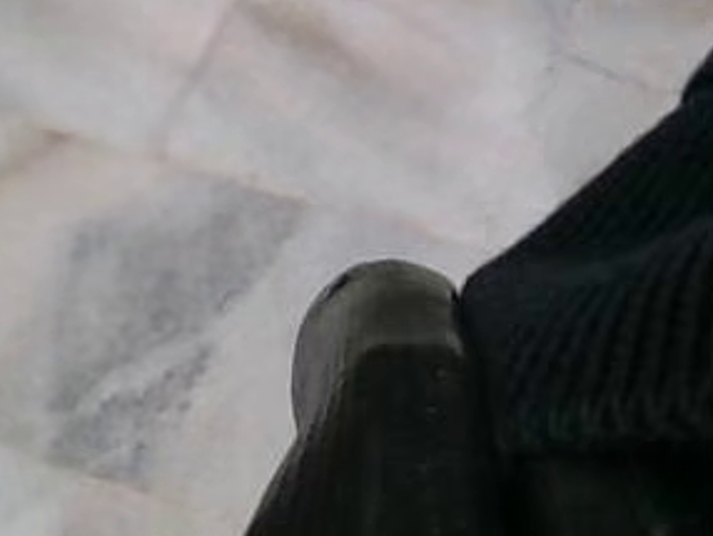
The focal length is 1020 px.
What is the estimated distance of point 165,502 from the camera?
2.347 ft

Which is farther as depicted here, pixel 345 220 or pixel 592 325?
pixel 345 220

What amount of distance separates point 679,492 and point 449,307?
0.94 inches

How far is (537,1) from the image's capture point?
836mm

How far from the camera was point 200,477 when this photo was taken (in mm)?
720

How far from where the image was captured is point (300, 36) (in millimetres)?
842

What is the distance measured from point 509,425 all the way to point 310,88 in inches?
30.49

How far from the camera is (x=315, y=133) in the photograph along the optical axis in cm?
80.7

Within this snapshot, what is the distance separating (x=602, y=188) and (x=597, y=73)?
0.751 meters

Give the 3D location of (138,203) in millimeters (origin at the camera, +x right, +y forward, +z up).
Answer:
(-170, 798, 51)

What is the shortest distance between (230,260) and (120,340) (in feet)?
0.329

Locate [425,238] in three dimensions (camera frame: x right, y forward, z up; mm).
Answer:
(53, 768, 22)

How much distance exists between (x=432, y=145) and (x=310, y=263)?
0.443 feet

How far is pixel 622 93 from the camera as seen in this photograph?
80.0 cm

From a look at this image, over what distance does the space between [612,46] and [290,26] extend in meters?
0.267

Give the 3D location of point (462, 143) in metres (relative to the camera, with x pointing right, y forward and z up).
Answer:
(0.084, 0.794, 0.098)

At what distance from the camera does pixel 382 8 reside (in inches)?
33.25

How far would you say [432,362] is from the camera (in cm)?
6.7

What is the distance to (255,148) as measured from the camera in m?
0.807

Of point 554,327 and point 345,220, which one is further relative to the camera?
point 345,220
